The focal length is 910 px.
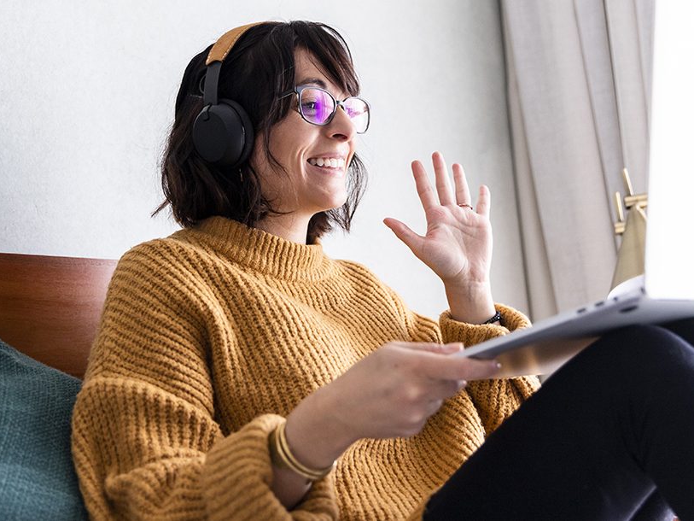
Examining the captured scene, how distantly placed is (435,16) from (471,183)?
0.41m

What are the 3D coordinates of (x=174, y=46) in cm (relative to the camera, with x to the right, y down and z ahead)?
(-30, -37, 159)

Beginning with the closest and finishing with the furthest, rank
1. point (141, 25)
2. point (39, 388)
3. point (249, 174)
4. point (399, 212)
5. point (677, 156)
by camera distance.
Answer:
point (677, 156)
point (39, 388)
point (249, 174)
point (141, 25)
point (399, 212)

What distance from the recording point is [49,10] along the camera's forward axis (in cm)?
140

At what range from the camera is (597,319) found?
0.74 metres

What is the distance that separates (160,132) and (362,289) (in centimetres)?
48

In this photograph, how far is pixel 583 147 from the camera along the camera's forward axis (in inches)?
86.3

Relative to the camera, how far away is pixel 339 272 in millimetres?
1340

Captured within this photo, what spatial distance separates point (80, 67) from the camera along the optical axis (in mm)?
1436

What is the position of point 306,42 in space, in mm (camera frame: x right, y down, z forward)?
(-56, -308, 1281)

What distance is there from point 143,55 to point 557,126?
112cm

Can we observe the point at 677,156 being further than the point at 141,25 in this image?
No

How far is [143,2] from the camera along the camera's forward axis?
5.08 feet

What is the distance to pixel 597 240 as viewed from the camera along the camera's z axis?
7.15ft

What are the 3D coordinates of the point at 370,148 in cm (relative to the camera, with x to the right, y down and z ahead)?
(5, -24, 197)

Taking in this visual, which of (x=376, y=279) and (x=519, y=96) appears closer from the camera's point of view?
(x=376, y=279)

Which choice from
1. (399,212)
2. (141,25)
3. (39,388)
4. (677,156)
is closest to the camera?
(677,156)

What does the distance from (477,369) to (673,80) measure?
290 millimetres

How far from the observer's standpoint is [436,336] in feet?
4.28

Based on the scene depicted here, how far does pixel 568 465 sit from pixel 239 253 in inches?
21.8

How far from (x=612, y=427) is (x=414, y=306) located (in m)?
1.21

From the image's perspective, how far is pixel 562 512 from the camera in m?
0.84

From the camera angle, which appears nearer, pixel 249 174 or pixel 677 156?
pixel 677 156
